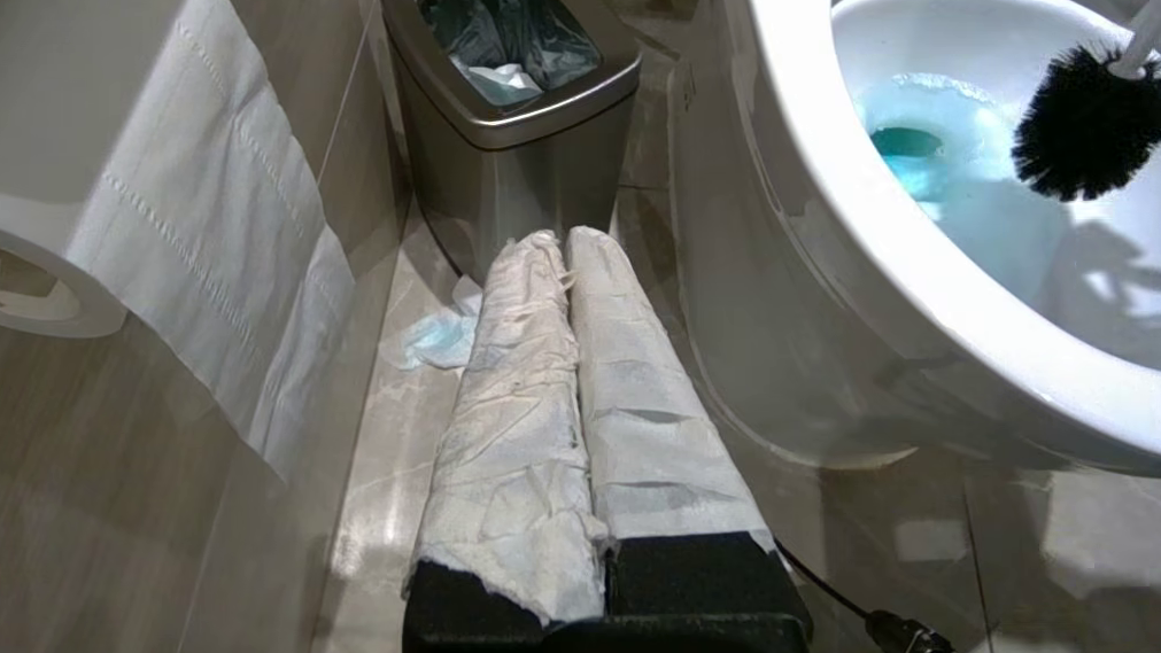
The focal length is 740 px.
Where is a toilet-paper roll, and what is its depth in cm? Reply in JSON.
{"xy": [92, 144], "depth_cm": 18.5}
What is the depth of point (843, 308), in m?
0.433
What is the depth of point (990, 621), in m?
0.698
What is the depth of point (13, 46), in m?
0.186
